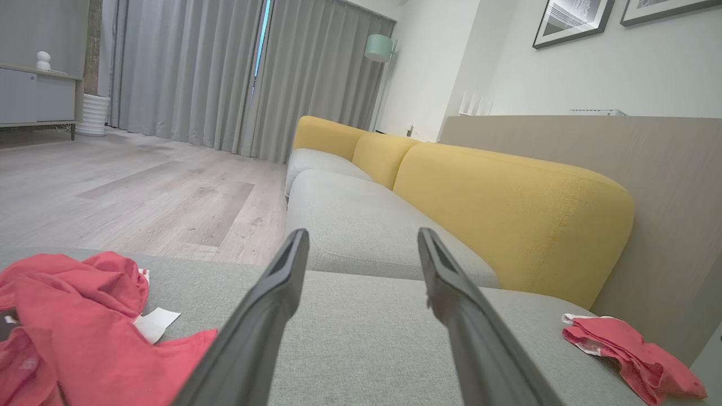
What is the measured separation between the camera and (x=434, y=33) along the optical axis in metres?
2.25

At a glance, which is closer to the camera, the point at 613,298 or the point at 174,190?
the point at 613,298

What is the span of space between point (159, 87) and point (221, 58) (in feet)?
2.45

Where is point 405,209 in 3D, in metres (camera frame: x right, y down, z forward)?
(0.182, -0.027, 1.128)

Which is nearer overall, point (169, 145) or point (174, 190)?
point (174, 190)

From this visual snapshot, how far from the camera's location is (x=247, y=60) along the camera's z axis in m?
3.07

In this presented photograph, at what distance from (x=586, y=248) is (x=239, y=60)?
11.702ft

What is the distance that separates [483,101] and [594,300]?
5.020ft

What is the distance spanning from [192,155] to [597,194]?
9.885ft

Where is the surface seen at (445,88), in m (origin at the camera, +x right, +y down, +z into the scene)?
(0.599, -0.908, 1.938)

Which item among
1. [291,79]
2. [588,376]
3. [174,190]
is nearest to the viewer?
[588,376]

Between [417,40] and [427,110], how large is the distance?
3.087 ft

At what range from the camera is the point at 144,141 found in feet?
8.76

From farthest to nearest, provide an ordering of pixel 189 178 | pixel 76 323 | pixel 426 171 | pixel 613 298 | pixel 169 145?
pixel 169 145, pixel 189 178, pixel 426 171, pixel 613 298, pixel 76 323

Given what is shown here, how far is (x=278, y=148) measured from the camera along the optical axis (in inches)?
135.59

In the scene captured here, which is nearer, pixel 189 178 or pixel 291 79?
pixel 189 178

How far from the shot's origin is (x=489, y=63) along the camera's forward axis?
185.0cm

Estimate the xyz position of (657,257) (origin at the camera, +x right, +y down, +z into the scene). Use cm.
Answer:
(81.8, 11.4, 72.3)

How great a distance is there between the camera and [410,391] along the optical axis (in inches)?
10.13

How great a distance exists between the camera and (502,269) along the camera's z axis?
824 millimetres

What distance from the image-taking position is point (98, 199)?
1.26 meters

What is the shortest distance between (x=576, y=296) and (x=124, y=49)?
4160mm

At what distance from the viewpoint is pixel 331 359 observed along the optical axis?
0.27 metres
